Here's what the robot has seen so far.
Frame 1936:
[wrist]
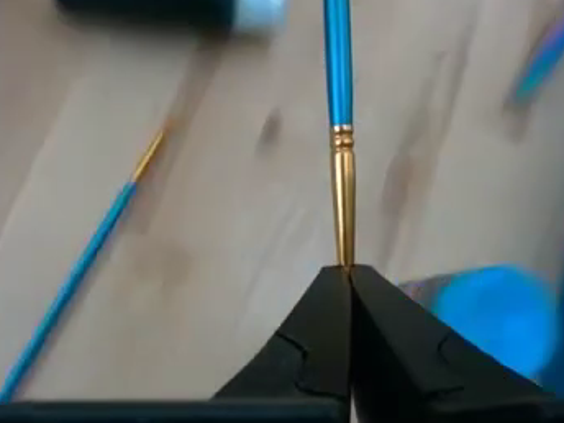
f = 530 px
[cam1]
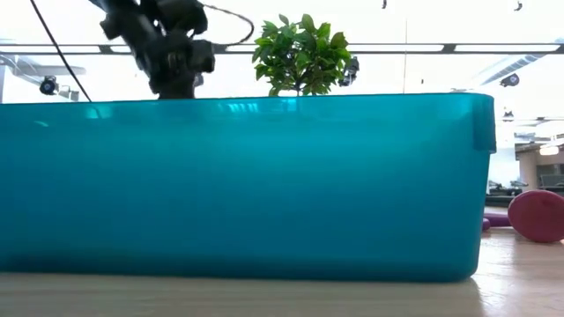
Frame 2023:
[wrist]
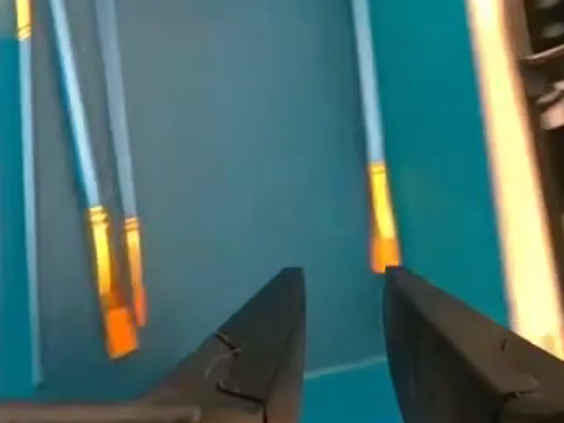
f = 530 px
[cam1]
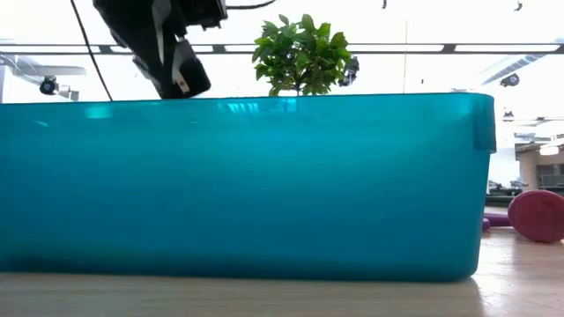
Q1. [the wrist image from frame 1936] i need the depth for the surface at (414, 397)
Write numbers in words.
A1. Six centimetres.

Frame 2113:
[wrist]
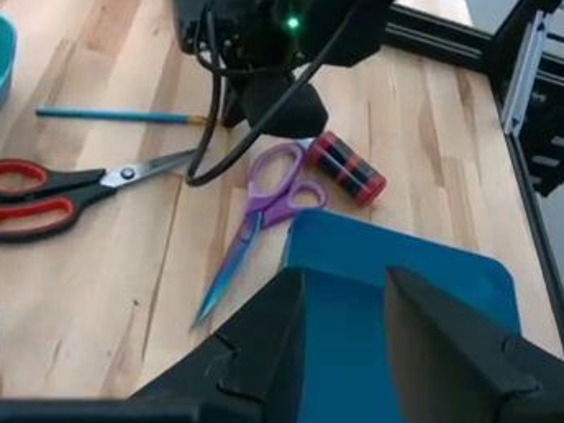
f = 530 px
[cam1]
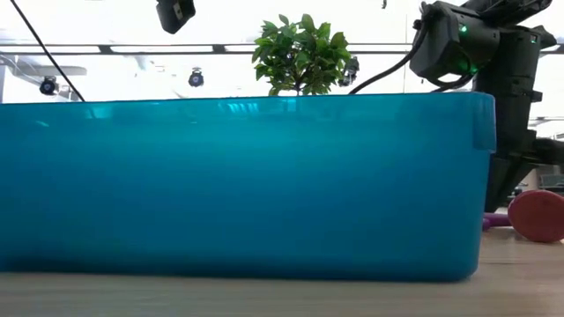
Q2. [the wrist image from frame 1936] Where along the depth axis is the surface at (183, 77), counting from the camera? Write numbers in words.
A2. Twenty-five centimetres.

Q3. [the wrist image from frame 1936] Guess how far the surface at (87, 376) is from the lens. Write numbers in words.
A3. Twenty-two centimetres.

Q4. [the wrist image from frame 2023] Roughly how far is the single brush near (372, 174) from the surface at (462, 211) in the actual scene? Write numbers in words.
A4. Five centimetres.

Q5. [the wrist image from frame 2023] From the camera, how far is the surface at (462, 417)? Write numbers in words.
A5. Seven centimetres.

